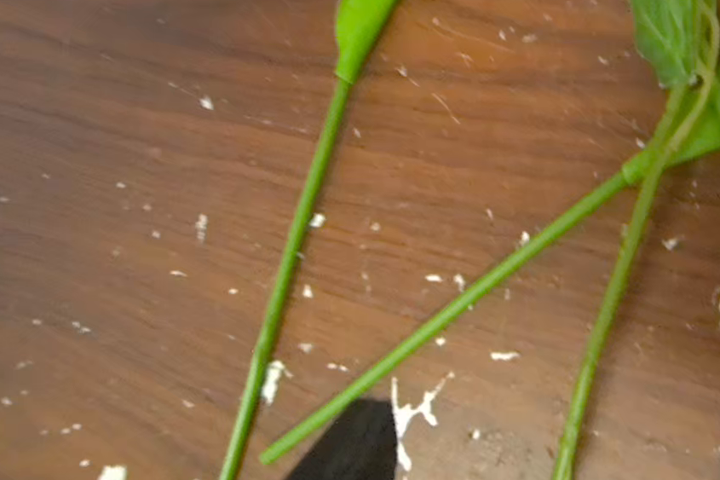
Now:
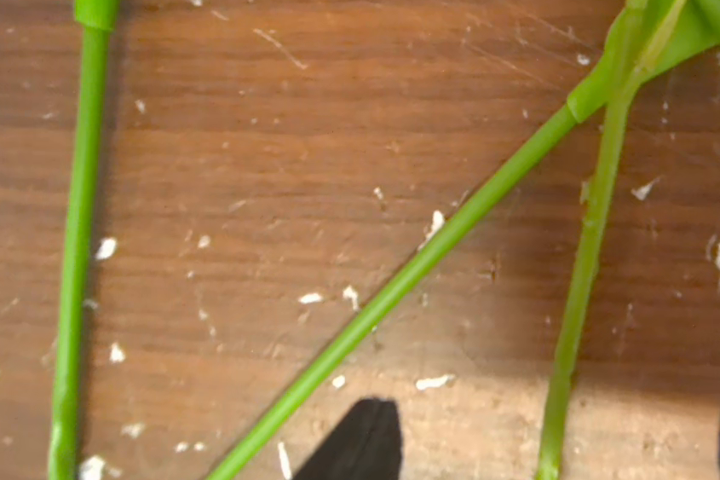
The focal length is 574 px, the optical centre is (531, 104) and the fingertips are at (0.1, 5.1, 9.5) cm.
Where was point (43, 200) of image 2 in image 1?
[289, 183]
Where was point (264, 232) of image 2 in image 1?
[413, 227]
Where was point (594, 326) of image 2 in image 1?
[621, 338]
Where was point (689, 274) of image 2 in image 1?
[698, 313]
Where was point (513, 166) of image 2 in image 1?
[578, 209]
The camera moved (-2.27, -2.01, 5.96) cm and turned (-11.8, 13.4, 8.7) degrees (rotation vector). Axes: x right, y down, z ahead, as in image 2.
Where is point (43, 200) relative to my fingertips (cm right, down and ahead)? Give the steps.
Match in image 1: (289, 183)
Lens distortion: small
With the camera's turn undone = (289, 183) rotated by (11.8, -13.4, -8.7) degrees = (124, 118)
Shift in y = 118 - 200 = -82 px
Pixels from centre = 118 - 104 = 14 px
Depth = (focal length * move down - pixels from centre * move ahead) / shift = (574 * (-2.01) - 14 * 5.96) / (-82) = (-1153.74 - 83.44) / (-82) = -1237.18 / (-82) = 15.1 cm
Right of the camera ≈ -12.9 cm
Down from the camera ≈ 2.3 cm
Offset = (right, down, depth) - fingertips = (-12.9, 2.3, 15.1) - (0.1, 5.1, 9.5) = (-13.0, -2.8, 5.6) cm
Is that point where the fingertips would close? no
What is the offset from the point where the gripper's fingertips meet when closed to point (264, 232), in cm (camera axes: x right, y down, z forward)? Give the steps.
Match in image 1: (413, 227)
Lens distortion: small
With the camera's turn undone = (413, 227) rotated by (11.8, -13.4, -8.7) degrees = (281, 139)
Shift in y = 139 - 232 = -93 px
Pixels from centre = 139 - 104 = 35 px
Depth = (focal length * move down - pixels from centre * move ahead) / shift = (574 * (-2.01) - 35 * 5.96) / (-93) = (-1153.74 - 208.6) / (-93) = -1362.34 / (-93) = 14.6 cm
Right of the camera ≈ -6.8 cm
Down from the camera ≈ 3.0 cm
Offset = (right, down, depth) - fingertips = (-6.8, 3.0, 14.6) - (0.1, 5.1, 9.5) = (-6.9, -2.1, 5.1) cm
Is that point where the fingertips would close? no
